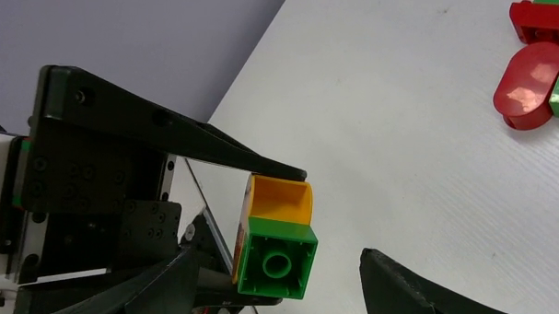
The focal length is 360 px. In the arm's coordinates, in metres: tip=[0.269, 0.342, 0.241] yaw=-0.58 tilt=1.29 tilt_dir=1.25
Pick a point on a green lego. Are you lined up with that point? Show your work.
Green lego: at (279, 248)
Spot straight below the gripper: (312, 262)
Gap right in the image ~ -0.010 m
Gap up in the image ~ 0.006 m
Image right, in the arm's axes = (cos(yaw), sin(yaw)) = (cos(-0.58), sin(-0.58)) = (0.836, -0.548)
Image up, in the arm's axes = (-sin(yaw), cos(yaw)) = (0.548, 0.836)
Move = gap right * image right + gap up * image up = -0.010 * (0.836, -0.548) + 0.006 * (0.548, 0.836) = (-0.005, 0.010) m
New position = tip + move = (0.269, 0.342) + (-0.005, 0.010) = (0.264, 0.352) m
Distance to move = sqrt((-0.005)**2 + 0.010**2) = 0.011 m
Lined up (within 0.02 m)? 0.011 < 0.02, so yes
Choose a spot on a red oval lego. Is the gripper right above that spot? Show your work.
Red oval lego: at (521, 96)
Spot straight below the gripper: (312, 262)
Gap right in the image ~ 0.077 m
Gap up in the image ~ 0.146 m
Image right, in the arm's axes = (cos(yaw), sin(yaw)) = (cos(-0.58), sin(-0.58)) = (0.836, -0.548)
Image up, in the arm's axes = (-sin(yaw), cos(yaw)) = (0.548, 0.836)
Move = gap right * image right + gap up * image up = 0.077 * (0.836, -0.548) + 0.146 * (0.548, 0.836) = (0.144, 0.080) m
New position = tip + move = (0.269, 0.342) + (0.144, 0.080) = (0.413, 0.422) m
Distance to move = sqrt(0.144**2 + 0.080**2) = 0.165 m
Lined up (within 0.02 m)? 0.165 >= 0.02, so no
